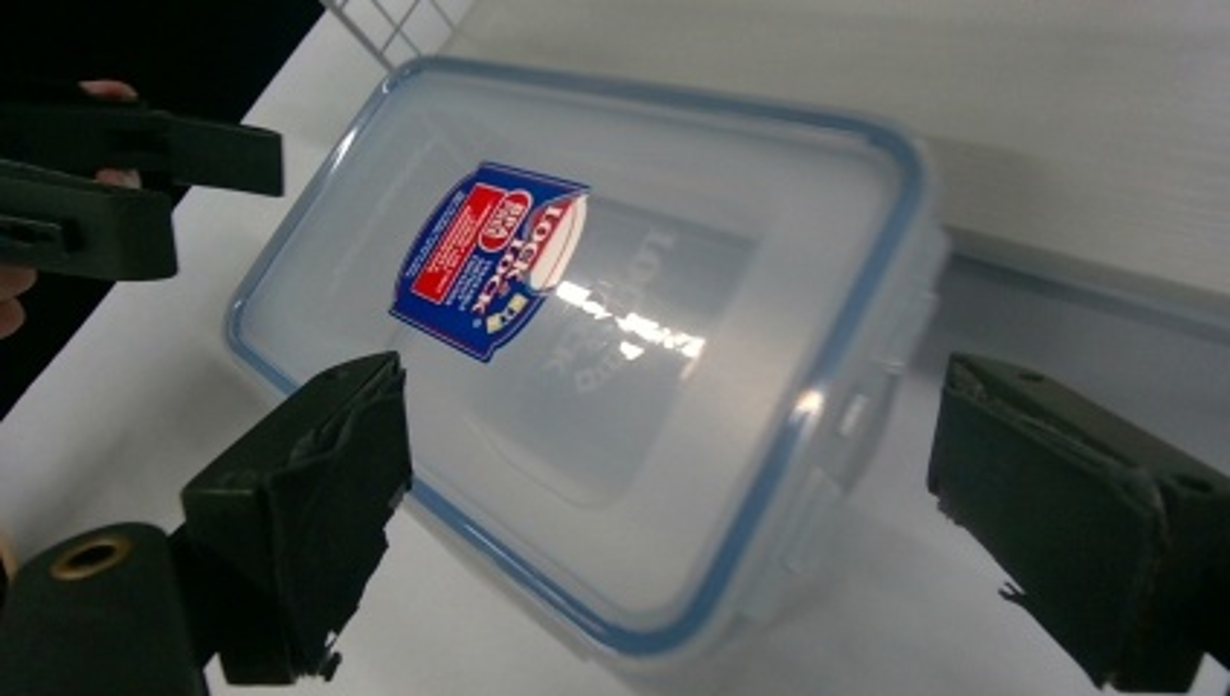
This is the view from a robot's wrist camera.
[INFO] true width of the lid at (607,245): 4.6 inches
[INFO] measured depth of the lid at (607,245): 5.8 inches
